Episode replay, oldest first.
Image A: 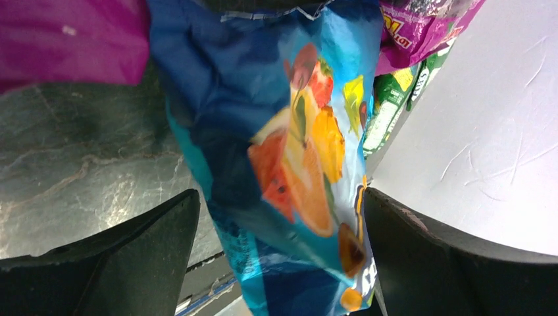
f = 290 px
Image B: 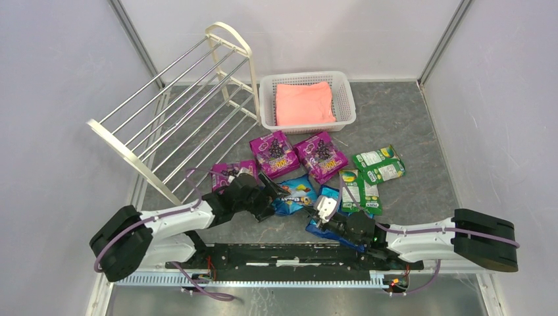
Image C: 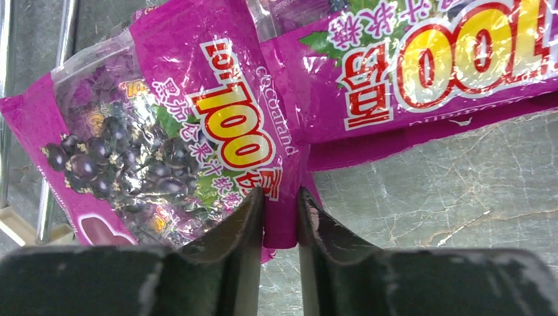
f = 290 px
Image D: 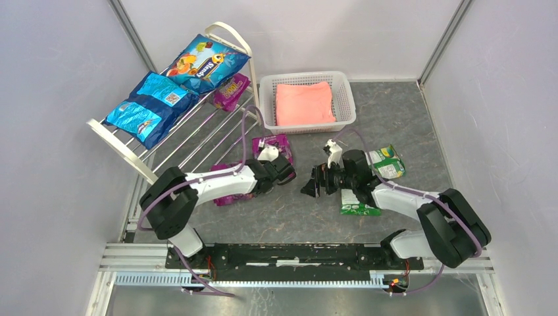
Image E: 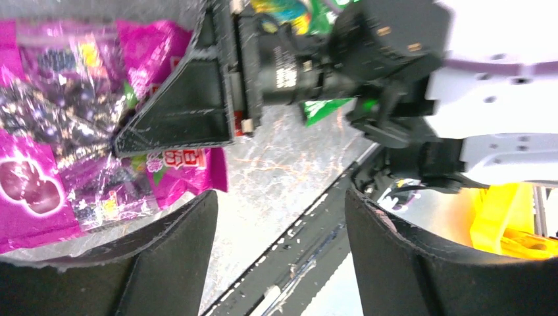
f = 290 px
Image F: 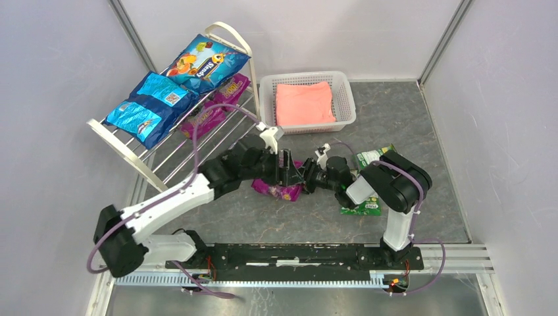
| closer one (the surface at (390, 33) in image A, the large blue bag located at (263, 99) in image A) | large blue bag located at (263, 99) in image A |
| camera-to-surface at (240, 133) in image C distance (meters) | 0.129 |
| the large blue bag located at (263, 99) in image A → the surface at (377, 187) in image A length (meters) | 0.704 |
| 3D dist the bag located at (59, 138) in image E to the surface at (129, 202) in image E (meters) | 0.055 |
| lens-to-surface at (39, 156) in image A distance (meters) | 0.099 |
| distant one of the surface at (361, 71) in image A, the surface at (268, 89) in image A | surface at (361, 71) in image A |
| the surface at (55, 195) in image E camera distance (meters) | 0.164 |
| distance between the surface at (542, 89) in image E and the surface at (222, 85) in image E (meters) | 0.211 |
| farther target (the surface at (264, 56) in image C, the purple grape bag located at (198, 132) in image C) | purple grape bag located at (198, 132) in image C |
